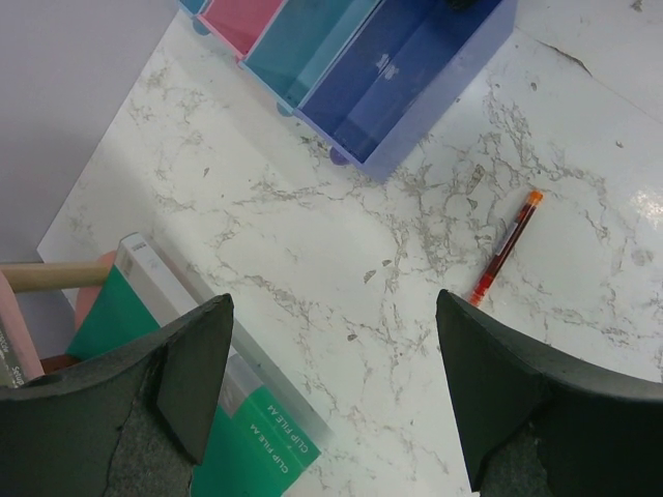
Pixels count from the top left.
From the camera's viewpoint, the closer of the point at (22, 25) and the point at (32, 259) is the point at (22, 25).
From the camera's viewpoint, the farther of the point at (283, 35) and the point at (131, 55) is the point at (131, 55).
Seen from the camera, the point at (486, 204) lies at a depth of 34.1 cm.
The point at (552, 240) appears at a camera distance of 32.1 cm.
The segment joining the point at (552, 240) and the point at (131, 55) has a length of 50.6 cm.
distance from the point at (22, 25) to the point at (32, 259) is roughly 34.5 cm
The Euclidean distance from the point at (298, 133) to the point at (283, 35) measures 9.0 cm.
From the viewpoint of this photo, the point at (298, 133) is 41.6 cm away.
